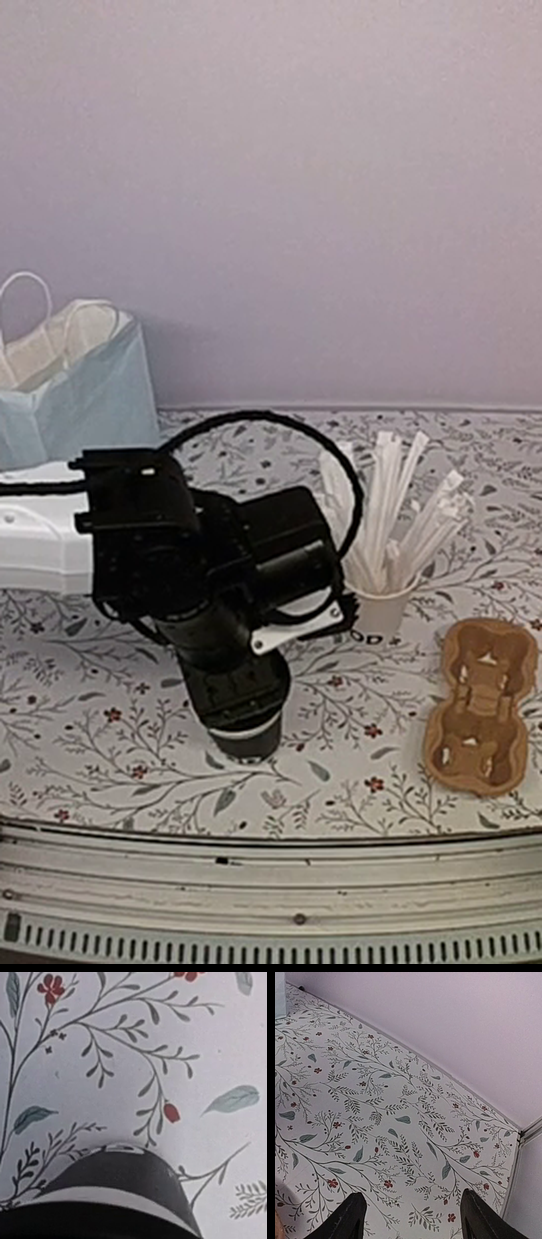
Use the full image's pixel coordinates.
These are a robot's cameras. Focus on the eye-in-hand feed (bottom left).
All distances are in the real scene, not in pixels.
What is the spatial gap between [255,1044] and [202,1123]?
0.05 m

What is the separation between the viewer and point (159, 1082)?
211 mm

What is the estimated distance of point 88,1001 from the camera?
0.21m

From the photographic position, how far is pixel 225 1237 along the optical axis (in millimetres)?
215

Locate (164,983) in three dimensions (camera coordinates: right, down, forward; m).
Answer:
(0.017, -0.063, 0.207)

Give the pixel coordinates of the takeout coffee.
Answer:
(120, 1180)

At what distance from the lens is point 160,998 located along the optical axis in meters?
0.21

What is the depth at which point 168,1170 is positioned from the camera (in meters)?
0.20

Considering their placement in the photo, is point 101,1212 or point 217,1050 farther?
point 217,1050

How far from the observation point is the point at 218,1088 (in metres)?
0.21

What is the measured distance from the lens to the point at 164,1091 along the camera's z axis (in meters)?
0.21

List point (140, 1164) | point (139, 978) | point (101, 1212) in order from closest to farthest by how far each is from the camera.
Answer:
point (101, 1212)
point (140, 1164)
point (139, 978)

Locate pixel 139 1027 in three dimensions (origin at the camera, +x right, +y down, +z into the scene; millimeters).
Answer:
(4, -40, 210)

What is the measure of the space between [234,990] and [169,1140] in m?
0.09

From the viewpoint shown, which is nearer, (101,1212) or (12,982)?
(101,1212)

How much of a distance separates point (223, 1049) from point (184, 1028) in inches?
0.87

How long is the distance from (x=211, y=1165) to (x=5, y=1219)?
0.15 meters

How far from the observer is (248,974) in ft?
0.66
